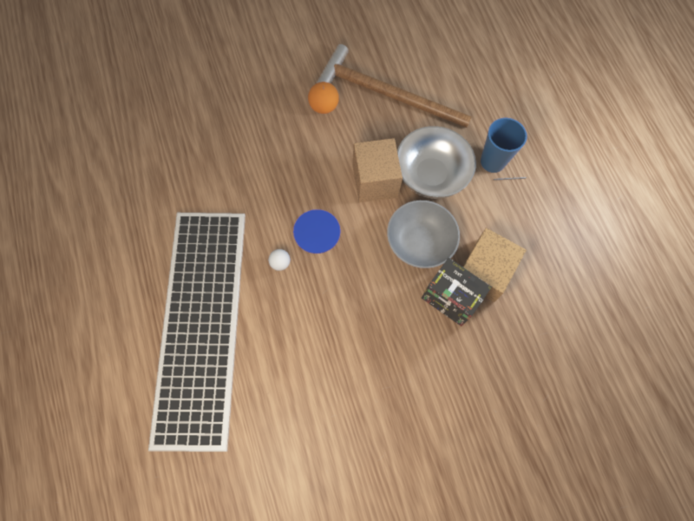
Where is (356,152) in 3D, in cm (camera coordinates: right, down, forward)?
(1.9, -20.2, 104.2)

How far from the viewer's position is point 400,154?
1.10 m

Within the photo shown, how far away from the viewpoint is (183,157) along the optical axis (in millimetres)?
1125

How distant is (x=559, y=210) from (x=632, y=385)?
13.83 inches

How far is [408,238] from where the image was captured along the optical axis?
107.4 cm

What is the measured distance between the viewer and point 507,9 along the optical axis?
4.168 feet

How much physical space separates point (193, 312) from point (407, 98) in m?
0.61

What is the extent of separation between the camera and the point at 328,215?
3.562ft

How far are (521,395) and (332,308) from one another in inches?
14.55

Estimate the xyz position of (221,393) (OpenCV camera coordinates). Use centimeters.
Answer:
(-21.5, 22.9, 95.7)

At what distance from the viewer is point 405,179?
3.600 feet

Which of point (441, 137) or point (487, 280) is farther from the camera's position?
point (441, 137)

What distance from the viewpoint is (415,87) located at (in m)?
1.19

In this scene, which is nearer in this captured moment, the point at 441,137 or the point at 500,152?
the point at 500,152

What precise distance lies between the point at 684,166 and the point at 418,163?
54.8 centimetres

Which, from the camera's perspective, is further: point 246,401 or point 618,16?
point 618,16

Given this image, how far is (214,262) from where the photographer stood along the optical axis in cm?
103.8
